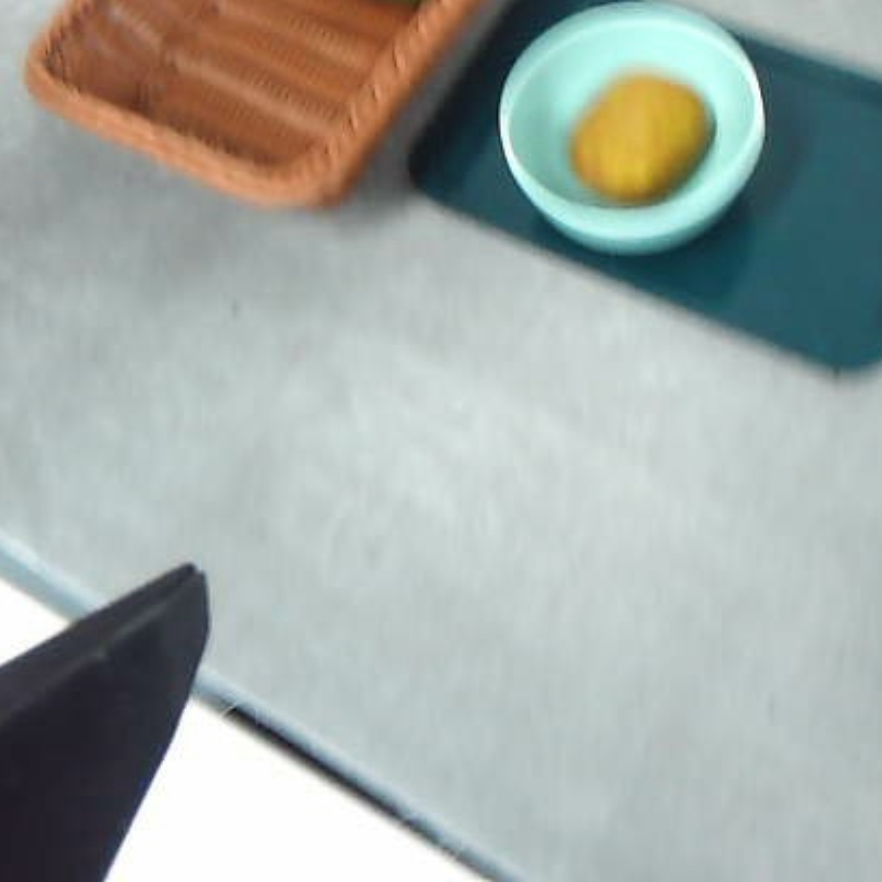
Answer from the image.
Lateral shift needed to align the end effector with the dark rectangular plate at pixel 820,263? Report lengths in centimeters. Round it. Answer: Right: 12 centimeters
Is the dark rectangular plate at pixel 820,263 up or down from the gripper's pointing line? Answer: Down
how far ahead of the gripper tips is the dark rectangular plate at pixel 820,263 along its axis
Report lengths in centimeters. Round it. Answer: 35 centimeters
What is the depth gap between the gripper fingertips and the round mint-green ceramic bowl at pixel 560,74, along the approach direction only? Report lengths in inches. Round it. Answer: 15 inches
